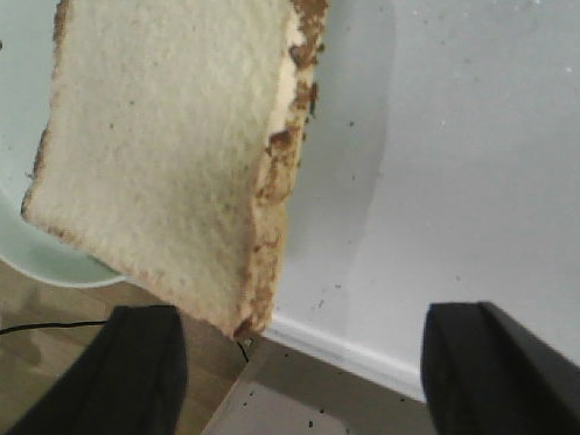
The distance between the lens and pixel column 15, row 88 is 26 centimeters.
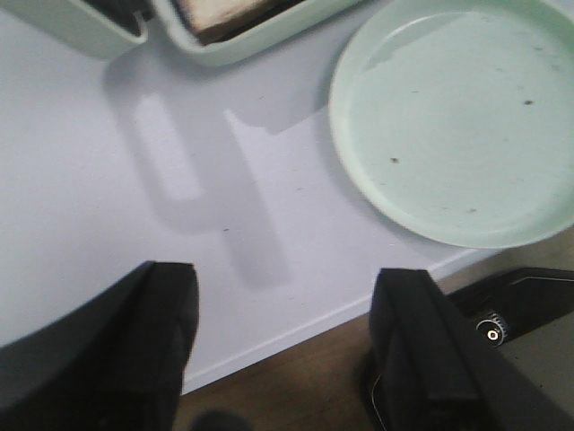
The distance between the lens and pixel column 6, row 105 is 37 centimeters.
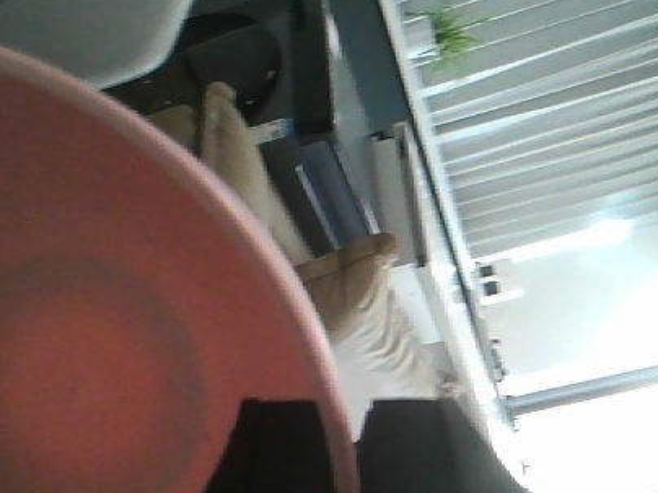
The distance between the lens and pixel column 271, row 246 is 12 centimeters.
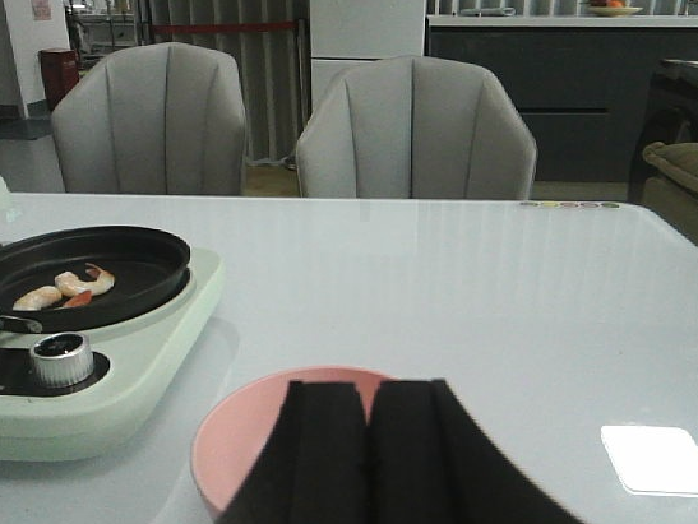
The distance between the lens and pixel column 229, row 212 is 88 centimeters.
